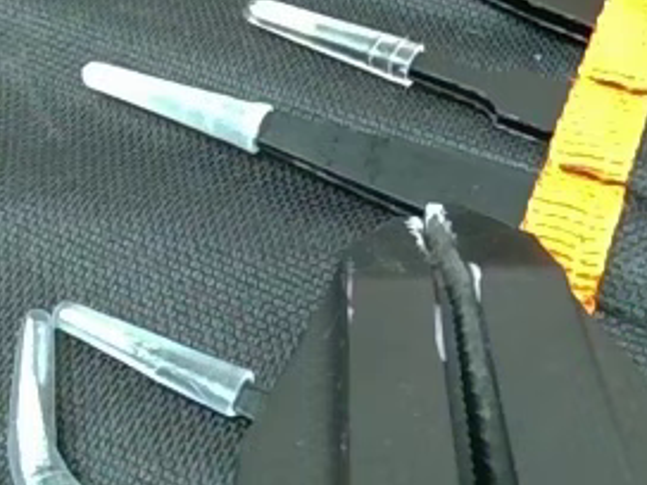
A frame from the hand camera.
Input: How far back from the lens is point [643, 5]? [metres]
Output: The camera is 0.125 m from point [643, 5].
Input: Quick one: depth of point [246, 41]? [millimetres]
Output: Its depth is about 130 mm.
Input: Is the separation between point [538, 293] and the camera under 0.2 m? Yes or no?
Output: yes
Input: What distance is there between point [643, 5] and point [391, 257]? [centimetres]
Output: Around 6.3 cm.
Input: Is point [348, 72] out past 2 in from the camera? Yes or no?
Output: yes
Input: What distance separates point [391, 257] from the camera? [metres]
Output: Its depth is about 0.085 m.
